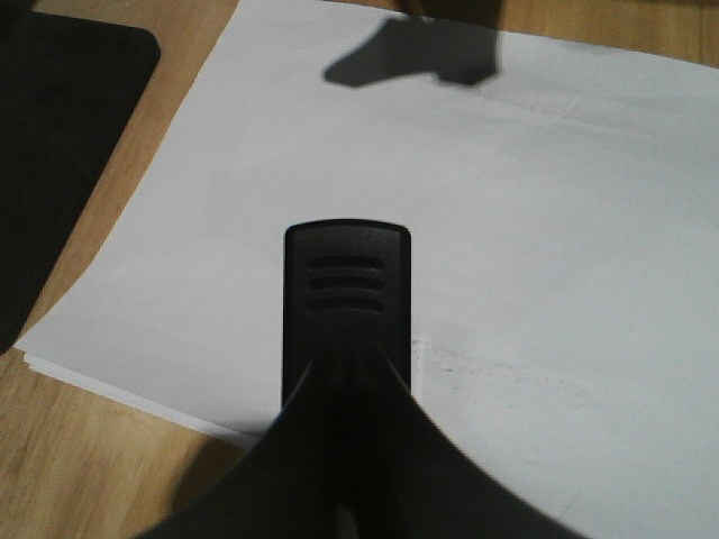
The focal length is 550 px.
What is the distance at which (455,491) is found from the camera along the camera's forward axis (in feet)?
0.220

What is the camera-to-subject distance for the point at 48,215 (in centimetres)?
25.3

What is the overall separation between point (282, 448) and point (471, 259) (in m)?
0.161

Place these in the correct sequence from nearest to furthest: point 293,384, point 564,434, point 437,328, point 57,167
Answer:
point 293,384 → point 564,434 → point 437,328 → point 57,167

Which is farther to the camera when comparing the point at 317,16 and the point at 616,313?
the point at 317,16

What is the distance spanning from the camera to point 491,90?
0.850 feet

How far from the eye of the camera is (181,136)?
0.269 metres

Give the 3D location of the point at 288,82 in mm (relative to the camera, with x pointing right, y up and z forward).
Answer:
(-26, 84, 277)

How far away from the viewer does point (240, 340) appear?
0.731 ft

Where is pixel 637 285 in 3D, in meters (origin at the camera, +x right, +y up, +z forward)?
(0.114, -0.013, 0.212)

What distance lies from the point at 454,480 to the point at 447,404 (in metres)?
0.138

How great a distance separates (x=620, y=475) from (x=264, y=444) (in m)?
0.157

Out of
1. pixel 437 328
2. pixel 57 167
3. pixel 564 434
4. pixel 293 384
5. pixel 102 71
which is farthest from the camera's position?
pixel 102 71

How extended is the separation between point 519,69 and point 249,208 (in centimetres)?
14.4

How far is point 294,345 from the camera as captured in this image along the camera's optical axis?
13.6 centimetres

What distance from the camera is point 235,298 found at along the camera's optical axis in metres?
0.231

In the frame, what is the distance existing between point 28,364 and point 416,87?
0.209 meters

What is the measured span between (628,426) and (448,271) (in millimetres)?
83

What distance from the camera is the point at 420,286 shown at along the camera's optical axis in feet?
0.730

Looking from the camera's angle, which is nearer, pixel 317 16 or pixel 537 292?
pixel 537 292

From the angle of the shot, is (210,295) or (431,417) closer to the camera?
(431,417)

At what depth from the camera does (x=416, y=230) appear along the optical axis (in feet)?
0.765

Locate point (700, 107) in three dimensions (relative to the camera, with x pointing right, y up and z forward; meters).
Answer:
(0.159, 0.064, 0.243)
